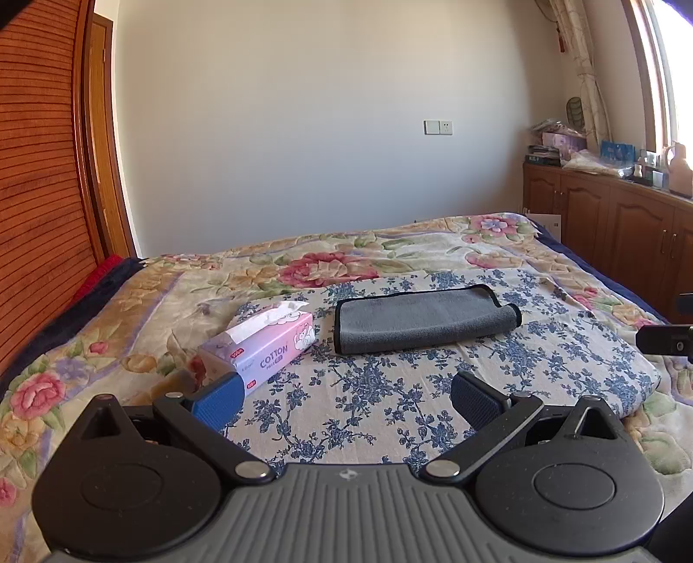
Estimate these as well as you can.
[request] Which has the larger distance to the camera, the surface at column 159, row 390 or the surface at column 214, row 152? Reply in plain English.
[reply] Of the surface at column 159, row 390 and the surface at column 214, row 152, the more remote from the camera is the surface at column 214, row 152.
[request] Please determine how far apart the surface at column 376, row 161 and the surface at column 159, row 390 are. Reply in plain English.
[reply] A string stretched from the surface at column 376, row 161 to the surface at column 159, row 390 would measure 1.62 meters.
[request] the surface at column 78, row 341 or the surface at column 281, row 190 nearer to camera
Reply in plain English.
[reply] Depth-wise, of the surface at column 78, row 341 and the surface at column 281, row 190, the nearer is the surface at column 78, row 341.
